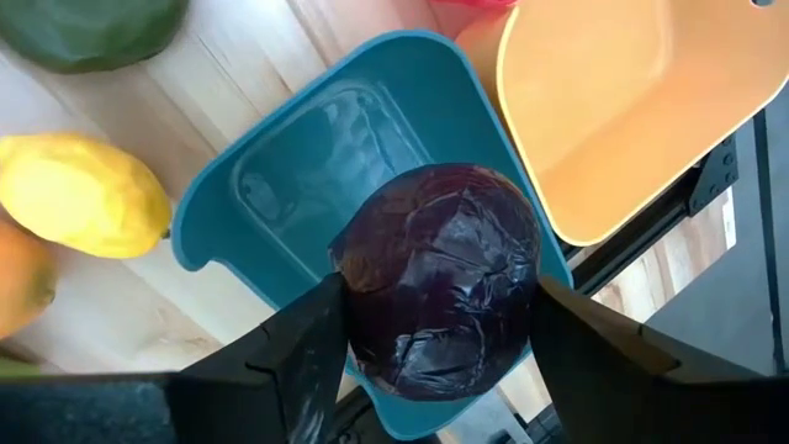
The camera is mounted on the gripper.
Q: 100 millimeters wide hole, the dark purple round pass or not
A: Yes.
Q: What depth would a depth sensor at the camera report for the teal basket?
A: 242 millimeters.
